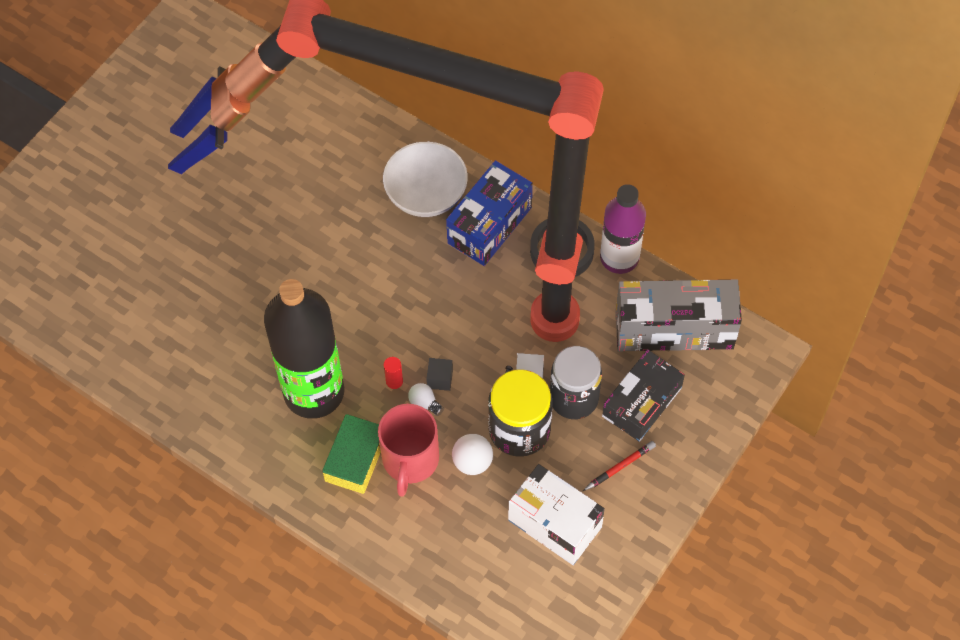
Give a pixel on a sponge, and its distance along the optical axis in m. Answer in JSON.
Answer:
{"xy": [353, 454], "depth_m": 2.443}

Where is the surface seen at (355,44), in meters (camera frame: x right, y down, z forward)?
(-0.151, -0.334, 2.148)

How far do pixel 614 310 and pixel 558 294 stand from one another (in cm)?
15.6

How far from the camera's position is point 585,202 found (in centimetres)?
319.3

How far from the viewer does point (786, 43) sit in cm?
247.3

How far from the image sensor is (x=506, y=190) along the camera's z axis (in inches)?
101.95

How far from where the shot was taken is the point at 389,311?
8.482 feet

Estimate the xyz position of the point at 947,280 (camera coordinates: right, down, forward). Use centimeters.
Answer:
(93.3, -7.9, 353.2)

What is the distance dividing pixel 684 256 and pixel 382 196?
688 mm

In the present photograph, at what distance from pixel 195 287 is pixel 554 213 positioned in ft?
2.043

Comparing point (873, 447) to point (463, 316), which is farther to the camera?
point (873, 447)

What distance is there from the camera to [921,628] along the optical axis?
321.3 cm

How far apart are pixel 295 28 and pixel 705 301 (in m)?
0.710

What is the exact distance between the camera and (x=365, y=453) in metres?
2.443

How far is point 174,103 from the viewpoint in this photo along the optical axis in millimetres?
2751

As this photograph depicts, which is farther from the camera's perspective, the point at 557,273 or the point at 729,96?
the point at 729,96

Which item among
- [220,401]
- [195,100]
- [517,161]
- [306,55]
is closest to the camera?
[306,55]

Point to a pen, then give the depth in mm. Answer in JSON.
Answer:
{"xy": [621, 465], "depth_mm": 2463}

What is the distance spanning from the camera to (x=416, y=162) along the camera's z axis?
2.680m
